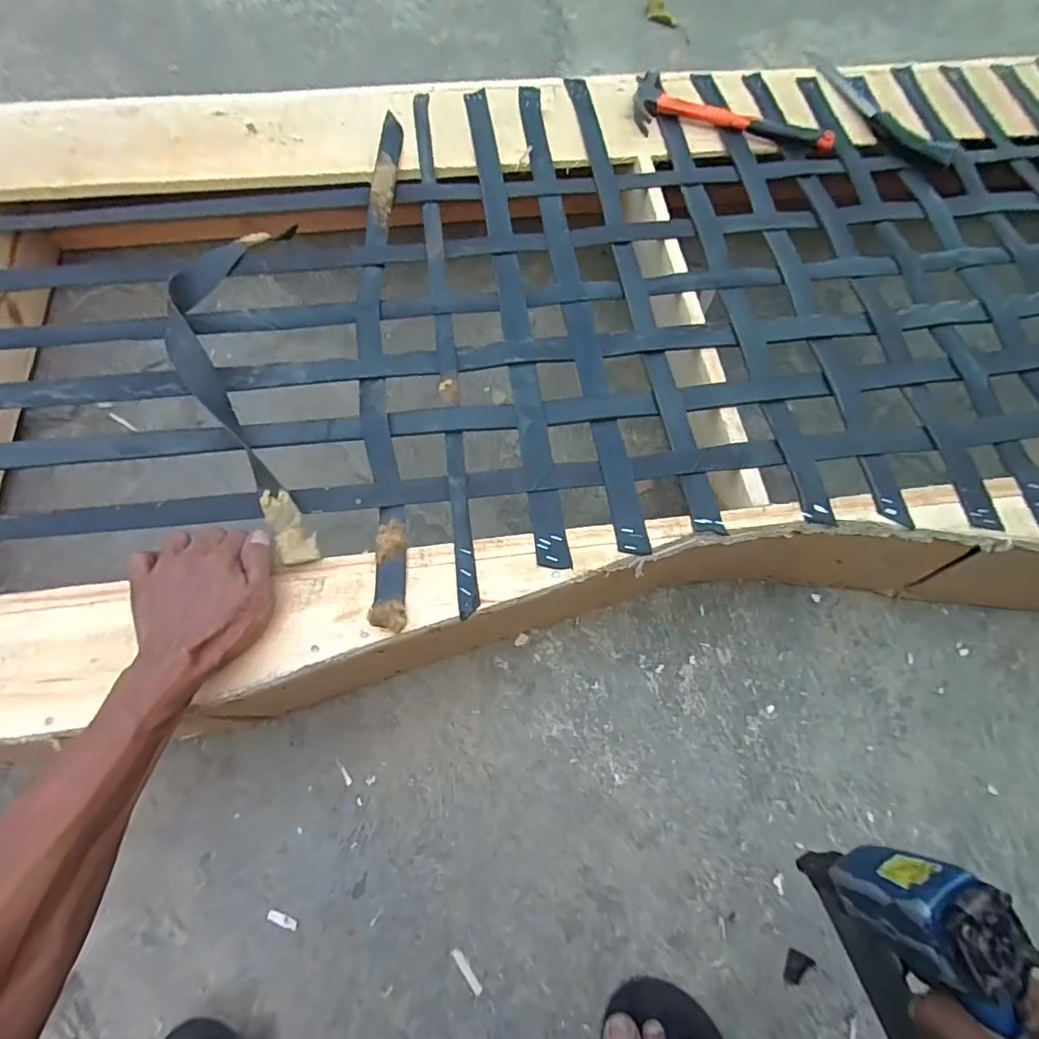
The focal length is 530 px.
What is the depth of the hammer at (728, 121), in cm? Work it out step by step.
Opposite edges: (635, 90), (829, 154)
Actual size across the view ≈ 26.4 cm
Size in pixels = √((829 − 635)² + (154 − 90)²) = 204 px
Distance from the camera = focal length × actual size ÷ size in pixels = 530 × 26.4 ÷ 204 = 68.6 cm
